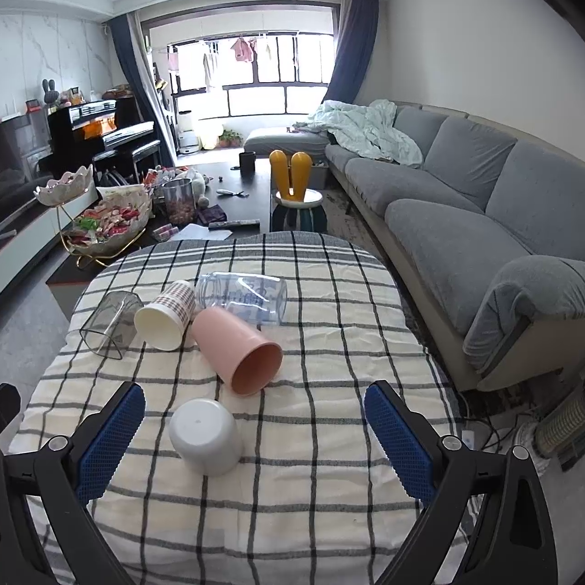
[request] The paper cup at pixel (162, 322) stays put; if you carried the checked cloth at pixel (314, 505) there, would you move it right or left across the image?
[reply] left
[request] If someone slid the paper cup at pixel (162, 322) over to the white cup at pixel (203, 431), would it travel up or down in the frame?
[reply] down
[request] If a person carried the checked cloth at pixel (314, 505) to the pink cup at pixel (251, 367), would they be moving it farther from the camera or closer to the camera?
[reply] farther
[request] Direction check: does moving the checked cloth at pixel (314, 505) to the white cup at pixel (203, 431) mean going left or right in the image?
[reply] left
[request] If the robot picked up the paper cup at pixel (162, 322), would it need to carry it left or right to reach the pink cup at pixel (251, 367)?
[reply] right
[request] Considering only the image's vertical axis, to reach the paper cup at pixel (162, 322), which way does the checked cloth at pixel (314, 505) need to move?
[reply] up
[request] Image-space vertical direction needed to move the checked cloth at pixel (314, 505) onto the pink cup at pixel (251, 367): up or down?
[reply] up
